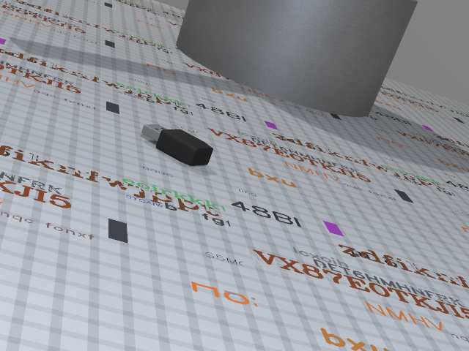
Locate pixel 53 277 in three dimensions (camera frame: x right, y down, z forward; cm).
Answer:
(-5.5, 3.1, 29.0)

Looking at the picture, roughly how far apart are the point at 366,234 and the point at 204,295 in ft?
0.49

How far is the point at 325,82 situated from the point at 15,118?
1.033 ft

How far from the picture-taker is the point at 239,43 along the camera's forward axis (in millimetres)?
691

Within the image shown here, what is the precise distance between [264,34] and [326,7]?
0.05 metres

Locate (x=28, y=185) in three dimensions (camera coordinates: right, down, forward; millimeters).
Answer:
(-76, 4, 356)

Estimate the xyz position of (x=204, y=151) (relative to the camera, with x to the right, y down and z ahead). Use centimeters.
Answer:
(-1.4, -1.1, 45.5)

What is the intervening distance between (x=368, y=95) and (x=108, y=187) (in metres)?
0.38

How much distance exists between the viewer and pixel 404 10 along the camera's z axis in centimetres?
70.8

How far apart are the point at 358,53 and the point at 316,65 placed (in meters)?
0.03

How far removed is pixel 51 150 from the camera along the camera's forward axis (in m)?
0.40

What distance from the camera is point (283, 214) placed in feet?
1.42

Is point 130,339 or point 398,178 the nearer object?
point 130,339

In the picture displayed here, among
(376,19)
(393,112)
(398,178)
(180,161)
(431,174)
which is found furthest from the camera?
(393,112)

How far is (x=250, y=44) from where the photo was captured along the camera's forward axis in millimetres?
687

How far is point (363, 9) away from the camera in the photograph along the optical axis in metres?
0.68

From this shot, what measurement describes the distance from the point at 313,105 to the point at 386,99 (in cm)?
18.7

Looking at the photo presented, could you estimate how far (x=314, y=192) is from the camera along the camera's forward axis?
1.590 feet

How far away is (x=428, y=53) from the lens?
385.6 cm

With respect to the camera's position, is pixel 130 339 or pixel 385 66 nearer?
pixel 130 339

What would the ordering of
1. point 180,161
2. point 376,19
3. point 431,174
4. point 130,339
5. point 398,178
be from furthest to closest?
point 376,19 > point 431,174 > point 398,178 > point 180,161 > point 130,339

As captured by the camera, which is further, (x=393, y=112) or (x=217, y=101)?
(x=393, y=112)

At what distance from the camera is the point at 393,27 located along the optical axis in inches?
27.86
